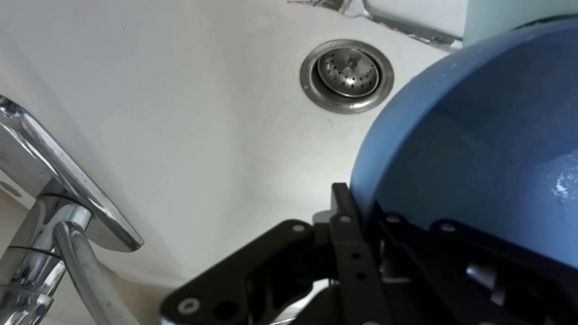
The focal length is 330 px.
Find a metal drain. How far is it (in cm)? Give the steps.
Position in the image: (347, 74)
Endpoints: (300, 70), (392, 82)
Span in pixels = sqrt((392 - 300)^2 + (82 - 70)^2) = 93 px
Real span: about 11.7 cm
Depth = focal length * real span / span in pixels = 330 * 11.7 / 93 = 41.5 cm
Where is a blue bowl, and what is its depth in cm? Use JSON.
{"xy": [487, 149], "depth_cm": 18.6}
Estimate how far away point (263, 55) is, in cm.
39.9
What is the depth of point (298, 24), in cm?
35.7
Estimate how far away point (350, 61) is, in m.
0.40
